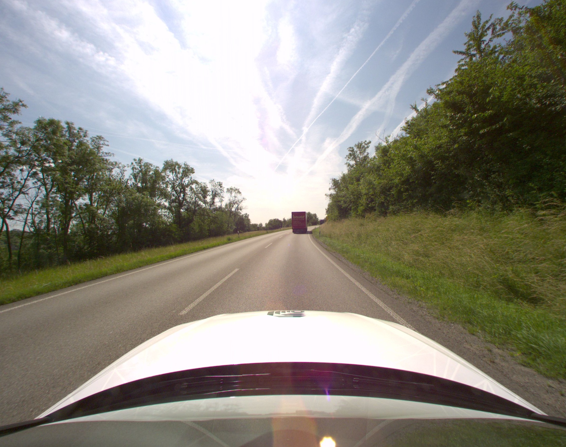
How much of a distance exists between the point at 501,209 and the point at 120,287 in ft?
38.6

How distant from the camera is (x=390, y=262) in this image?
7630 mm

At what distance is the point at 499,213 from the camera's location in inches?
292

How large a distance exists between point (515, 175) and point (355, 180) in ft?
72.7

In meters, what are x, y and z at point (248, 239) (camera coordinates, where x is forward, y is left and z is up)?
(27.11, 4.10, -1.85)

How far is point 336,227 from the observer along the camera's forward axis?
31.9 meters

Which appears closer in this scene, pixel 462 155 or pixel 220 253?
pixel 462 155

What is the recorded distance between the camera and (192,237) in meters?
59.9

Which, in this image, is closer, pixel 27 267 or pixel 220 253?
pixel 220 253

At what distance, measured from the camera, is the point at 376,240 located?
1300 centimetres

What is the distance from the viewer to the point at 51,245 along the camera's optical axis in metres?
27.6

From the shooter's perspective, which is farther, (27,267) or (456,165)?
(27,267)

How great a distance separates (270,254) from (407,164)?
8903mm

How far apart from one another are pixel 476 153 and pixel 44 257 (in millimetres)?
36044

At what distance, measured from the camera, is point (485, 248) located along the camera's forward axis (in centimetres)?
580

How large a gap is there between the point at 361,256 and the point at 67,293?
397 inches

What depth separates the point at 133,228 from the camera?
37.6 m

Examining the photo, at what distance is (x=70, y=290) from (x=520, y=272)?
10392 millimetres

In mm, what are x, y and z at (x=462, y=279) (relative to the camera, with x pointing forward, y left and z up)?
(4704, -3704, -1145)

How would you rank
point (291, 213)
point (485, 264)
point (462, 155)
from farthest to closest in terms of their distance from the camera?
point (291, 213) → point (462, 155) → point (485, 264)

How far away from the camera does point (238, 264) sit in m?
9.24

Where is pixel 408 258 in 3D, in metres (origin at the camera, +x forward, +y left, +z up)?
(7.89, -4.34, -1.21)

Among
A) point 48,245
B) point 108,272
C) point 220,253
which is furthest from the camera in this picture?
point 48,245
